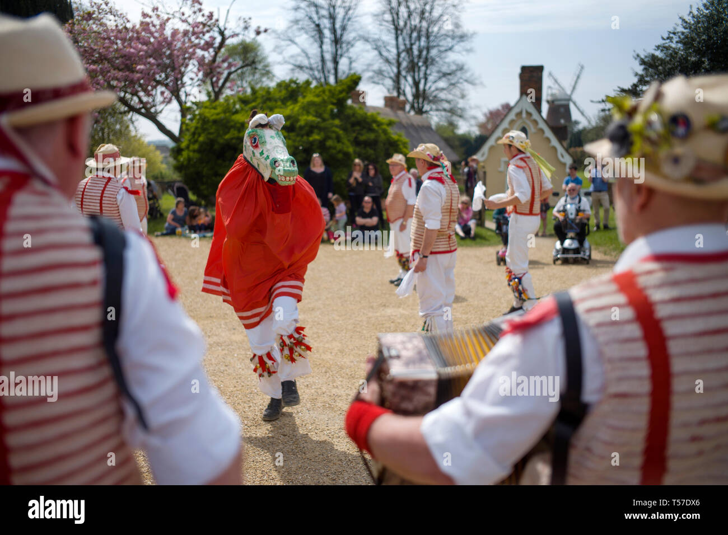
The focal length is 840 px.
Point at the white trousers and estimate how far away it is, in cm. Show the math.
Position in the image: (270, 343)
Endpoints: (276, 398), (278, 297)
Size in pixels = √((278 - 276)² + (398 - 297)²) = 101 px
Physical size ≈ 58.2 cm
Depth = focal length · physical size / size in pixels = 840 · 58.2 / 101 = 484.0 cm
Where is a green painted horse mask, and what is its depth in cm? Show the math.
Position in the image: (269, 149)
Endpoints: (252, 111), (284, 185)
Size in pixels = √((284 - 252)² + (185 - 111)²) = 81 px
Physical size ≈ 45.4 cm
Depth = focal length · physical size / size in pixels = 840 · 45.4 / 81 = 470.8 cm
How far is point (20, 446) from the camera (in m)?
2.342
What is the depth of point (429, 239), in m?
5.828
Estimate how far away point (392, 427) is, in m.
2.580
